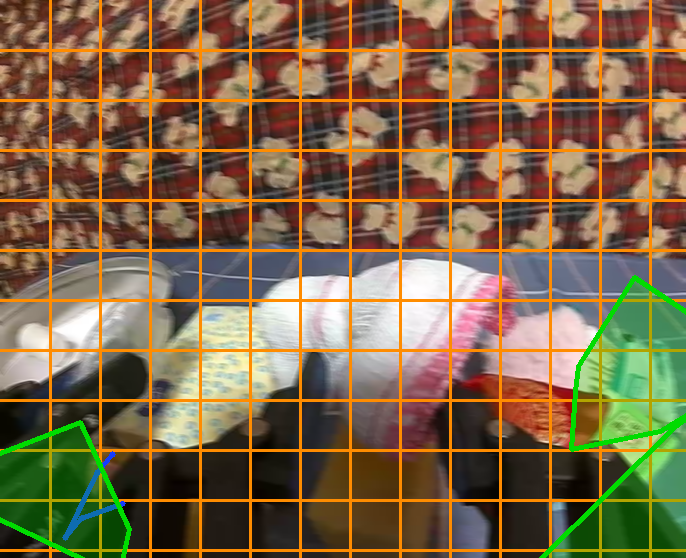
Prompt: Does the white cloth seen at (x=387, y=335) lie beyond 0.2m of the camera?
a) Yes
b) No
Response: b) No

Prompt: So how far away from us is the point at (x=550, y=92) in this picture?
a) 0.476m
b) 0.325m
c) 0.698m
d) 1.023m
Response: b) 0.325m

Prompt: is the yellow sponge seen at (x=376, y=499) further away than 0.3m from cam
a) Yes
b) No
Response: b) No

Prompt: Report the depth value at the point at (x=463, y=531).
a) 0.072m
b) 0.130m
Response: b) 0.130m

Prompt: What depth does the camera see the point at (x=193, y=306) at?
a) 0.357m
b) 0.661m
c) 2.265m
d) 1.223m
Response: a) 0.357m

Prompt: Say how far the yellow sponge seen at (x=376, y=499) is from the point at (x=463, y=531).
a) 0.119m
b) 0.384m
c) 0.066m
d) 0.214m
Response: c) 0.066m

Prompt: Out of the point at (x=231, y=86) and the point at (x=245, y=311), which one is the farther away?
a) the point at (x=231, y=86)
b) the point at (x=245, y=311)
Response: a) the point at (x=231, y=86)

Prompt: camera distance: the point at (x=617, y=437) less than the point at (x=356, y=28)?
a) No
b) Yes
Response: b) Yes

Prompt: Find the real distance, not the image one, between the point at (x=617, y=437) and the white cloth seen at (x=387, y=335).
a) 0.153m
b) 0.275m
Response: a) 0.153m

